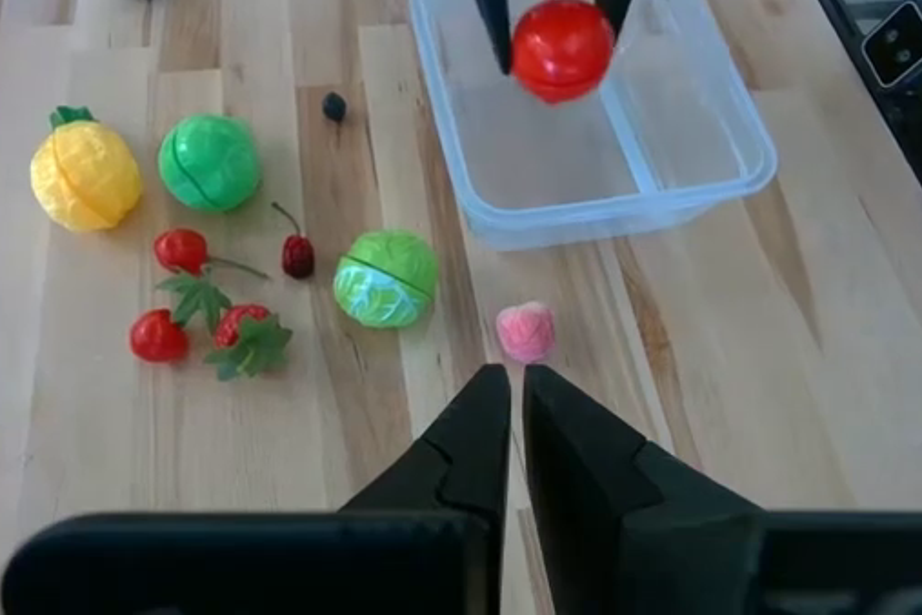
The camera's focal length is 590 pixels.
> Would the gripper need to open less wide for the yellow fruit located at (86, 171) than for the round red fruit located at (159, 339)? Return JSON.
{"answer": "no"}
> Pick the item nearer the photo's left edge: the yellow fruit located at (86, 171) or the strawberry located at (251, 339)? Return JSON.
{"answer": "the yellow fruit"}
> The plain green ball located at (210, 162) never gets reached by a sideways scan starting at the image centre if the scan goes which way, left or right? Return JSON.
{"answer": "right"}
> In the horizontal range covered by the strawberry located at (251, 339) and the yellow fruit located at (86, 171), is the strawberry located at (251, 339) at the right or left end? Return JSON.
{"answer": "right"}
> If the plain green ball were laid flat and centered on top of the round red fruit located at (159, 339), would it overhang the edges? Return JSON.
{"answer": "yes"}
